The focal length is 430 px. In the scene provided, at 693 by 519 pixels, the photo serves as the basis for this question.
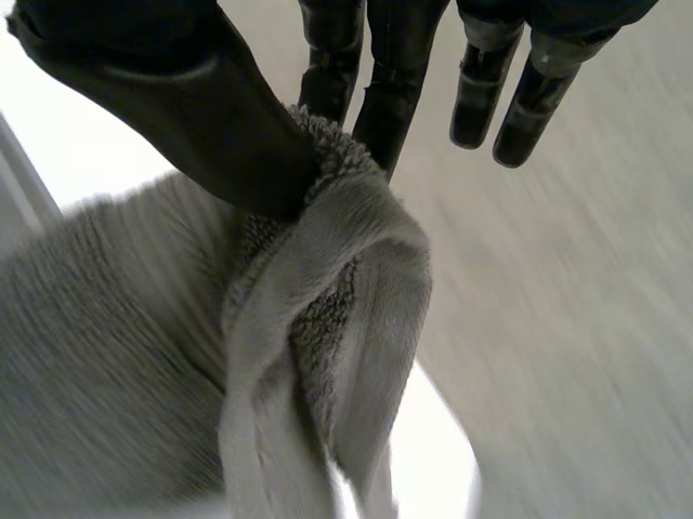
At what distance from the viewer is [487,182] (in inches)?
22.33

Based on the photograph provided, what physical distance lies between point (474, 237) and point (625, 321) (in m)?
0.210

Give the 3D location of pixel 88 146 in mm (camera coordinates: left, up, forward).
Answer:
(247, 107, 411)

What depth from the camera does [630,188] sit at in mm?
504

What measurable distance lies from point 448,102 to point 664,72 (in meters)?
0.240

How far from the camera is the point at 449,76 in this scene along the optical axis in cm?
56.7

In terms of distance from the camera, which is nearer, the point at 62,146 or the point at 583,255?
the point at 62,146

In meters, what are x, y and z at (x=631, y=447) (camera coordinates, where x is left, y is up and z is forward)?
(-0.370, -0.245, 0.540)

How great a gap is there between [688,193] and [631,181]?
57 millimetres

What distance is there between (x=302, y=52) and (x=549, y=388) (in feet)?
1.970

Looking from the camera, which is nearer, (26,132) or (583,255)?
(26,132)

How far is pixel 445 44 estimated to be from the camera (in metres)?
0.564

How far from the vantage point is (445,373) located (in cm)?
62.7

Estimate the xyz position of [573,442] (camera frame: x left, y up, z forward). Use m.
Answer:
(-0.309, -0.251, 0.567)

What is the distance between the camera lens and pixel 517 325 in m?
0.579

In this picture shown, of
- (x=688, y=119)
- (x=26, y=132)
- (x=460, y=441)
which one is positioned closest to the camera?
(x=26, y=132)

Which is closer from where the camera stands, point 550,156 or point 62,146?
point 62,146

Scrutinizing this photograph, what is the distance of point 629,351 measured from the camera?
1.735 feet

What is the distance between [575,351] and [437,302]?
7.39 inches

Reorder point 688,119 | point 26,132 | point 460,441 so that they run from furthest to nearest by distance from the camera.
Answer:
point 460,441, point 688,119, point 26,132

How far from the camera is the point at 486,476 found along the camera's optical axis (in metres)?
0.622

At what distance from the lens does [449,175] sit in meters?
0.586

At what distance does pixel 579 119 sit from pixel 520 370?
334 mm
